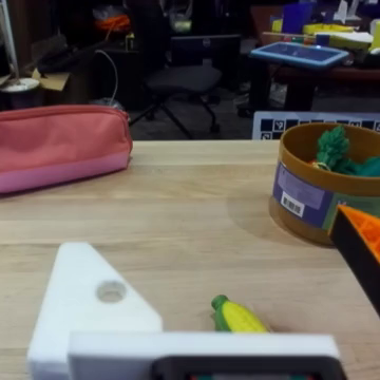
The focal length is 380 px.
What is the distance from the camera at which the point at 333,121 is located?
1675 mm

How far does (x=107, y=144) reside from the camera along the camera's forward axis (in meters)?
0.557

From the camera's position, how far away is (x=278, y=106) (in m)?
2.882

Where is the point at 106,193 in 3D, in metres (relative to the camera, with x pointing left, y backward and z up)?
(0.118, -0.529, -0.005)

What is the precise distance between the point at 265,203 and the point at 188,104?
2.890 m

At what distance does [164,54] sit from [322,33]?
1273 mm

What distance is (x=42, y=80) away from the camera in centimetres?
299.8

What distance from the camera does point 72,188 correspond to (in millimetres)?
536

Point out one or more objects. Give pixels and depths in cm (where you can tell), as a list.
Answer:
- yellow-green vegetable (238, 315): 31.8 cm
- bare white holder (87, 301)
- brown bucket (329, 190): 40.9 cm

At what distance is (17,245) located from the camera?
0.428 meters

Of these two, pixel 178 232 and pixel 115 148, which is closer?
pixel 178 232

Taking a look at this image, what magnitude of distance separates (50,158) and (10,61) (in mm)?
2969

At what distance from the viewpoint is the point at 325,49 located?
1572mm

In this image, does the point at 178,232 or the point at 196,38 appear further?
the point at 196,38

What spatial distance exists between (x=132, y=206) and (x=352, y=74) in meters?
1.238

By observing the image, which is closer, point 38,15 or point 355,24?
point 355,24

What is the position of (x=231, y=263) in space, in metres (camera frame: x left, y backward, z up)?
(-0.045, -0.423, -0.080)

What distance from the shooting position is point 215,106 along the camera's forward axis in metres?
3.288
